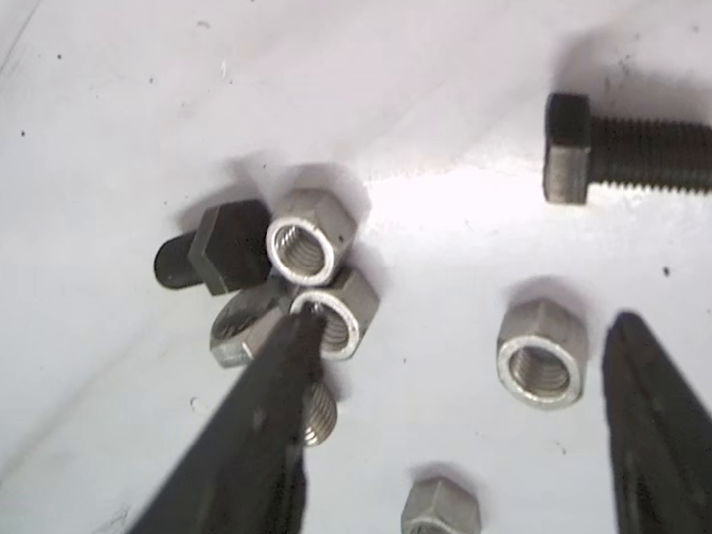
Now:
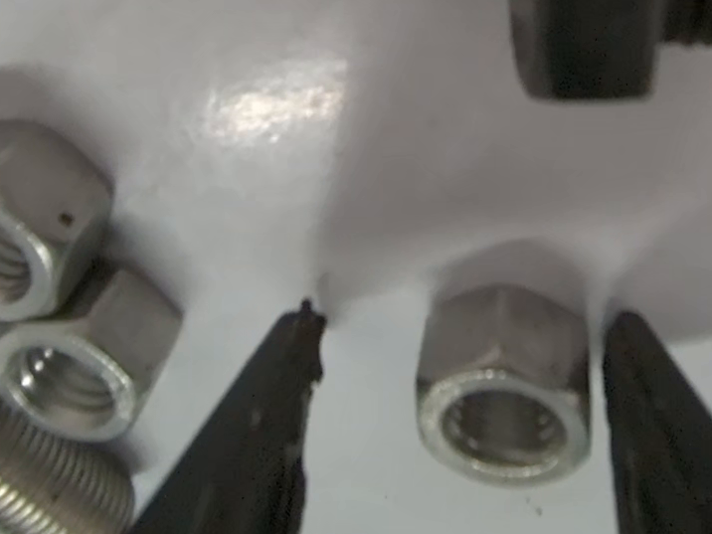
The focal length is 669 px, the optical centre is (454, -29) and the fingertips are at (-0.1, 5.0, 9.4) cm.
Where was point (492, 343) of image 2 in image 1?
[535, 323]
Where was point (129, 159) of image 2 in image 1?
[366, 214]
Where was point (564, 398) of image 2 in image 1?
[569, 357]
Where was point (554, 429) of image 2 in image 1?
[565, 375]
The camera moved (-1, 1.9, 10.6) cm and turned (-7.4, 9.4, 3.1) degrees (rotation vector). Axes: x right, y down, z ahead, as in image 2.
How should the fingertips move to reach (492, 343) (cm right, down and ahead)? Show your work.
Same point in image 1: (535, 323)
Lens distortion: small, but non-square pixels can throw off triangulation
Depth ≈ 8.9 cm
Right of the camera ≈ 0.5 cm
Down from the camera ≈ 4.7 cm
Offset = (right, down, depth) − fingertips = (0.5, 4.7, 8.9) − (-0.1, 5.0, 9.4) = (0.6, -0.3, -0.5) cm
Is that point where the fingertips would close? yes
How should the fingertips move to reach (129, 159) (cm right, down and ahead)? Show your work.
Same point in image 1: (366, 214)
Lens distortion: small
Corrected for the turn = (366, 214) rotated by (7.4, -9.4, -3.1) degrees = (268, 134)
Shift in x = 268 − 129 = 139 px
Pixels from centre = 268 − 454 = -186 px
Depth = (focal length × move right − pixels from centre × move ahead) ÷ shift = (669 × (-1) − (-186) × 10.6) ÷ 139 = (-669 − (-1971.6)) ÷ 139 = 1302.6 ÷ 139 = 9.4 cm
Right of the camera = (x − centre x) × depth ÷ focal length = (129 − 454) × 9.4 ÷ 669 = -4.6 cm
Down from the camera = (y − centre y) × depth ÷ focal length = (159 − (-29)) × 9.4 ÷ 669 = 2.6 cm
Offset = (right, down, depth) − fingertips = (-4.6, 2.6, 9.4) − (-0.1, 5.0, 9.4) = (-4.5, -2.4, 0.0) cm
Is that point where the fingertips would close? no
